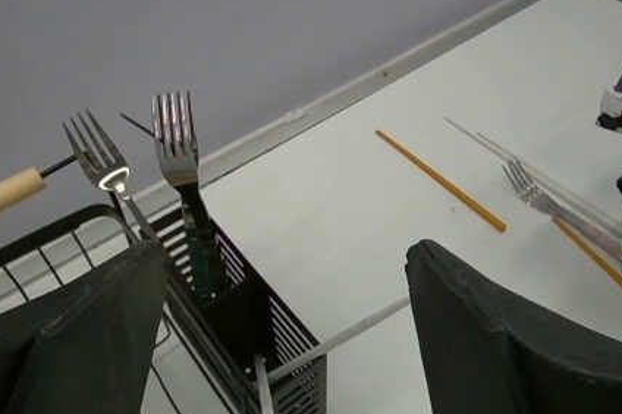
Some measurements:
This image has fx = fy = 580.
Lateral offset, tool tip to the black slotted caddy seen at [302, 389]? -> Right: 0.4 cm.
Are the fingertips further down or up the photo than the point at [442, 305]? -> Up.
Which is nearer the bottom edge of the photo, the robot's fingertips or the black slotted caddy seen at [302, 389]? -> The black slotted caddy seen at [302, 389].
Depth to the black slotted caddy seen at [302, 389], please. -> Roughly 34.4 cm.
